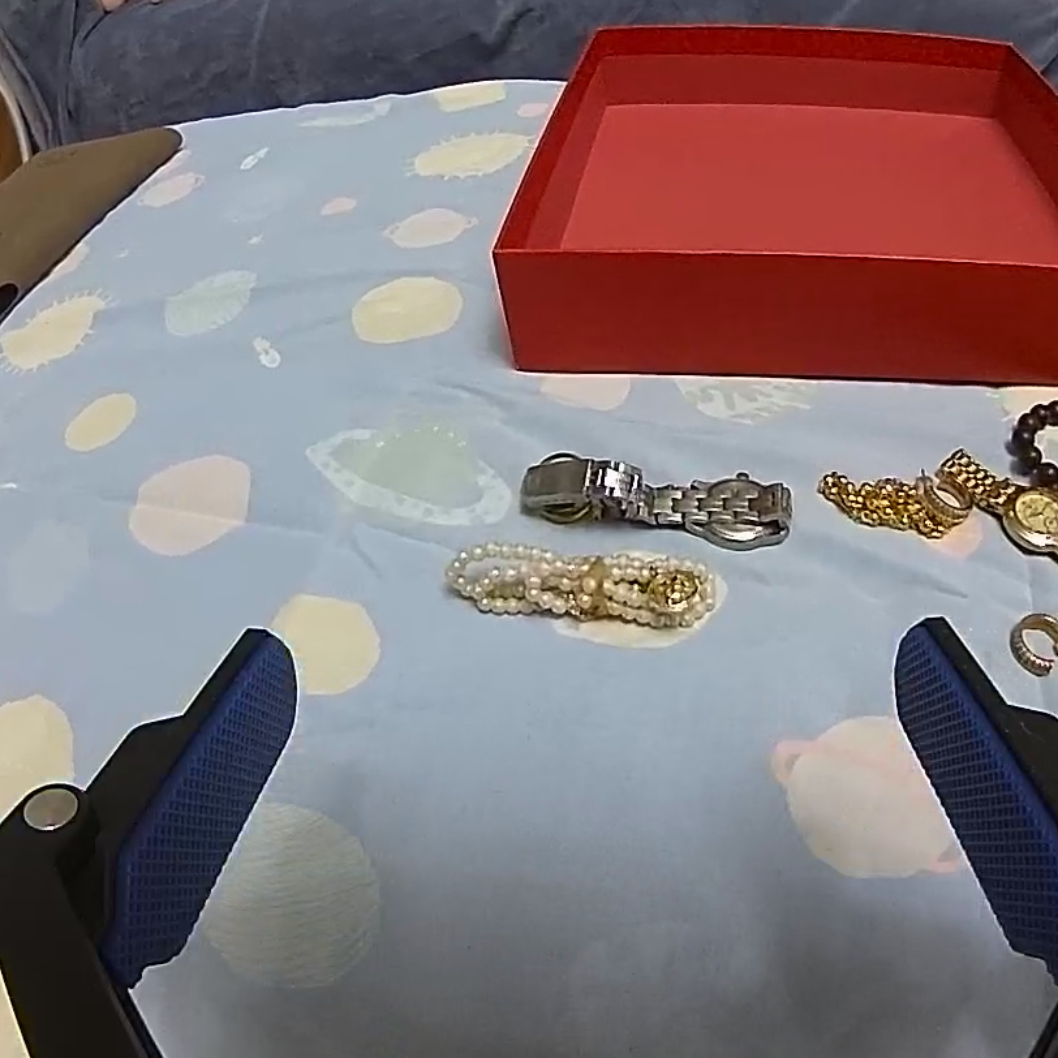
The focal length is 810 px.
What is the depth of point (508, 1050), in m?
0.128
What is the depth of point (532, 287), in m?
0.256
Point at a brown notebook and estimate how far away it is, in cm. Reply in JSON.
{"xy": [35, 216], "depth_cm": 40.3}
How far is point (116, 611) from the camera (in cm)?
21.5
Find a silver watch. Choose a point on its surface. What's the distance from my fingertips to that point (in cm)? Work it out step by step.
Where the fingertips would meet: at (600, 630), depth ≈ 13.1 cm
Silver watch: at (738, 511), depth ≈ 22.3 cm
Forward = object depth - fingertip depth = 22.3 - 13.1 = 9.2 cm
Right of the fingertips ≈ 3.8 cm
Down from the fingertips ≈ -0.9 cm
Straight-line distance = √(forward² + right² + down²) = √(9.2² + 3.8² + (-0.9)²) = 10.0 cm
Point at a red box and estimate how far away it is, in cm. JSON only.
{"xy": [730, 200], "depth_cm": 35.5}
